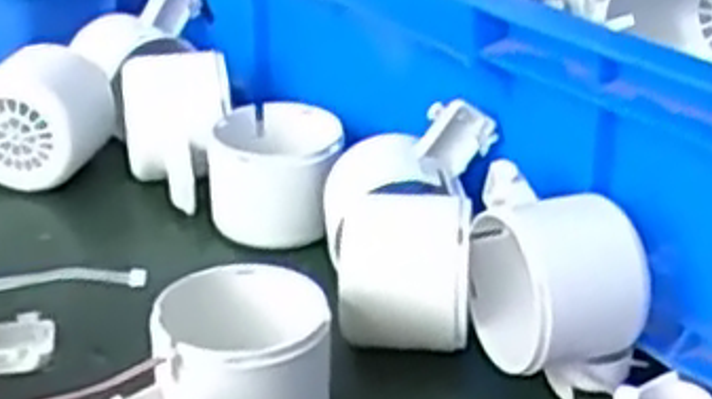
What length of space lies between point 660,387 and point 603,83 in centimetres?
11.2

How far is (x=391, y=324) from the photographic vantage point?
1.537 feet

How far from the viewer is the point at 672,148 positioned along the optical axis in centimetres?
45.6

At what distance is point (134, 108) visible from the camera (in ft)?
2.024

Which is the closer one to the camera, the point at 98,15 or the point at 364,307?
the point at 364,307

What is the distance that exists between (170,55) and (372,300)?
0.671 feet

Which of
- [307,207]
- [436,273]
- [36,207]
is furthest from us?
[36,207]

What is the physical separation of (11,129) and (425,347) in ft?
0.747

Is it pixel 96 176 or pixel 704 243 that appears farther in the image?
pixel 96 176

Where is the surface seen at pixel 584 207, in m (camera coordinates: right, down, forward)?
(0.081, 0.003, 0.446)

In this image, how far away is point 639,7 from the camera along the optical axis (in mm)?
464

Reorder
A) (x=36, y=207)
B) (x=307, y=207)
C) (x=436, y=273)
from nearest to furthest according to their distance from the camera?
(x=436, y=273) < (x=307, y=207) < (x=36, y=207)

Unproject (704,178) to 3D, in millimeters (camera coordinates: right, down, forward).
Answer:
(128, -8, 460)

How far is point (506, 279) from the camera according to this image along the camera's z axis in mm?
470

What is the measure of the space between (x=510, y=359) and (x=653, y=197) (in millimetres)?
89

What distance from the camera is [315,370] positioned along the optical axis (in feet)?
1.394

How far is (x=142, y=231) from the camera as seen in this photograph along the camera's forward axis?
583mm

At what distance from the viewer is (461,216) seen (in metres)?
0.466

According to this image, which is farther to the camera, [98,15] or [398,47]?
[98,15]

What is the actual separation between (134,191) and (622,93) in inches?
10.05

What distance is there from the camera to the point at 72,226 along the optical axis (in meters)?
0.600

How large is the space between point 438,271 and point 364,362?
0.052 metres

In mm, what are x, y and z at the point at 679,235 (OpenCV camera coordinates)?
(126, 14, 488)
